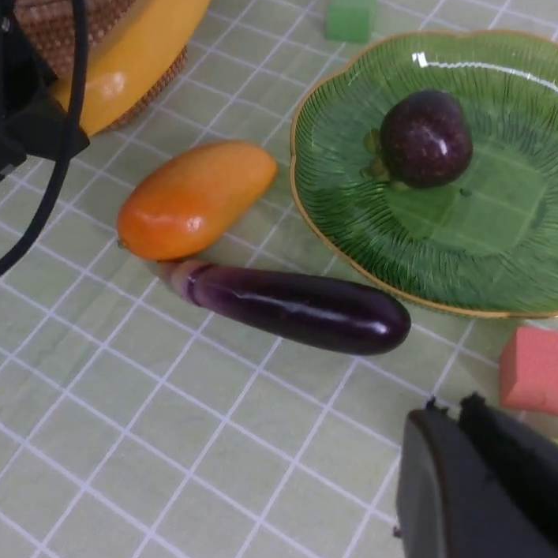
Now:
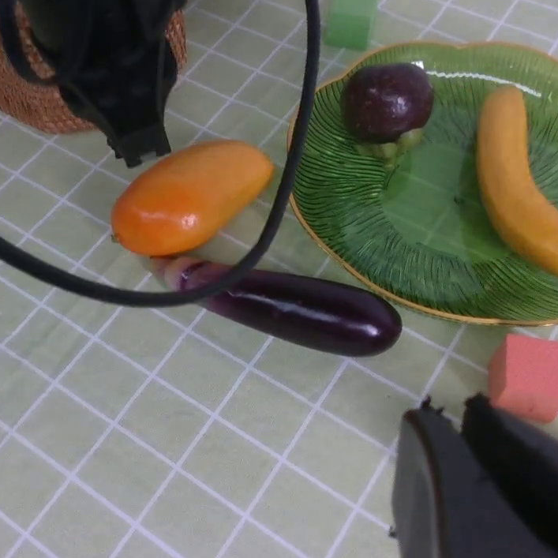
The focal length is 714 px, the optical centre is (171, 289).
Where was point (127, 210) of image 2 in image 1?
[132, 214]
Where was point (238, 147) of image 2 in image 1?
[240, 149]
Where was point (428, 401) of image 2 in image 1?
[432, 401]
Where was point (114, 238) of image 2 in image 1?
[120, 244]
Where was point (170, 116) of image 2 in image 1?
[172, 118]
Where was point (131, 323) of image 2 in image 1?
[140, 329]
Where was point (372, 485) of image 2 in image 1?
[385, 485]
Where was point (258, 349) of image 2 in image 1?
[267, 350]
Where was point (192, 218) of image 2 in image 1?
[198, 220]
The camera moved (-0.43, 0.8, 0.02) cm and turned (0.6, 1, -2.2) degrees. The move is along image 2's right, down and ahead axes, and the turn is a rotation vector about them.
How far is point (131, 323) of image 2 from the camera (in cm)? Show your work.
Match in image 1: (140, 329)
Lens distortion: small
Without the rotation = (140, 329) rotated by (-0.6, -1, 2.2) degrees = (126, 335)
Shift in y = 335 - 323 = 12 px
Pixels from centre = 335 - 289 = 46 px
Depth = (focal length * move down - pixels from centre * move ahead) / shift = (714 * 0.8 - 46 * 0.02) / 12 = (571.2 - 0.92) / 12 = 570.28 / 12 = 47.5 cm
